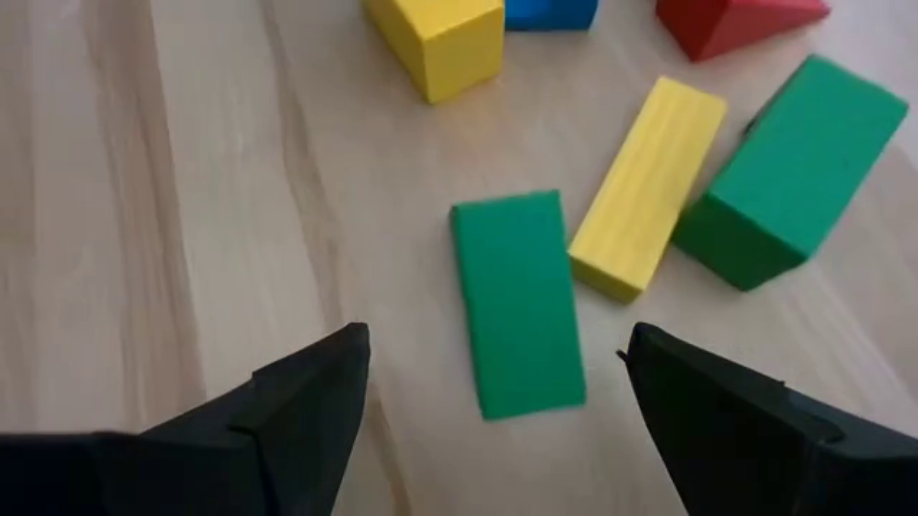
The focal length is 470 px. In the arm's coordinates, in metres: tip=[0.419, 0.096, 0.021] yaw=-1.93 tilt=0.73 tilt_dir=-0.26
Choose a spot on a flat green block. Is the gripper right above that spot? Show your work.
Flat green block: pixel (518, 300)
Going straight down, the gripper lands at: (508, 352)
Error right in the image ≈ 0.003 m
Error up in the image ≈ 0.014 m
Image right, in the arm's axes = (cos(yaw), sin(yaw)) = (cos(-1.93), sin(-1.93)) = (-0.352, -0.936)
Image up, in the arm's axes = (-sin(yaw), cos(yaw)) = (0.936, -0.352)
Move = error right × image right + error up × image up = 0.003 × (-0.352, -0.936) + 0.014 × (0.936, -0.352) = (0.012, -0.008) m
Target = tip + move = (0.419, 0.096) + (0.012, -0.008) = (0.431, 0.088) m
Distance to move = √(0.012² + (-0.008)²) = 0.014 m
Lined up (within 0.02 m)? 0.014 < 0.02, so yes
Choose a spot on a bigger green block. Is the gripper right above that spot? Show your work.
Bigger green block: pixel (789, 164)
Going straight down, the gripper lands at: (508, 352)
Error right in the image ≈ 0.075 m
Error up in the image ≈ 0.046 m
Image right, in the arm's axes = (cos(yaw), sin(yaw)) = (cos(-1.93), sin(-1.93)) = (-0.352, -0.936)
Image up, in the arm's axes = (-sin(yaw), cos(yaw)) = (0.936, -0.352)
Move = error right × image right + error up × image up = 0.075 × (-0.352, -0.936) + 0.046 × (0.936, -0.352) = (0.017, -0.086) m
Target = tip + move = (0.419, 0.096) + (0.017, -0.086) = (0.436, 0.010) m
Distance to move = √(0.017² + (-0.086)²) = 0.088 m
Lined up (within 0.02 m)? 0.088 ≥ 0.02, so no
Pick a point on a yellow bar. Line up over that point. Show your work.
Yellow bar: pixel (647, 187)
Going straight down, the gripper lands at: (508, 352)
Error right in the image ≈ 0.043 m
Error up in the image ≈ 0.048 m
Image right, in the arm's axes = (cos(yaw), sin(yaw)) = (cos(-1.93), sin(-1.93)) = (-0.352, -0.936)
Image up, in the arm's axes = (-sin(yaw), cos(yaw)) = (0.936, -0.352)
Move = error right × image right + error up × image up = 0.043 × (-0.352, -0.936) + 0.048 × (0.936, -0.352) = (0.030, -0.057) m
Target = tip + move = (0.419, 0.096) + (0.030, -0.057) = (0.449, 0.039) m
Distance to move = √(0.030² + (-0.057)²) = 0.064 m
Lined up before the move (within 0.02 m)? 0.064 ≥ 0.02, so no
